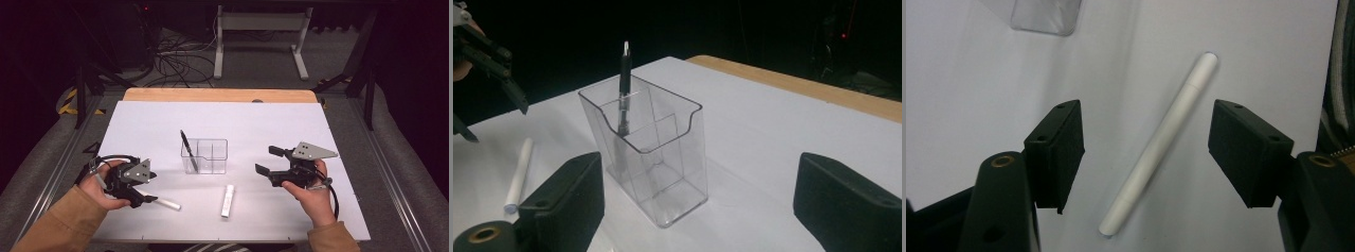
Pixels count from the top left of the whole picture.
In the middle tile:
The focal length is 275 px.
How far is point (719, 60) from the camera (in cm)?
67.0
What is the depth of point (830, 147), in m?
0.314
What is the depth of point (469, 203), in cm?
31.4
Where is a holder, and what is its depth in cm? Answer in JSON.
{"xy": [655, 156], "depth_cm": 20.4}
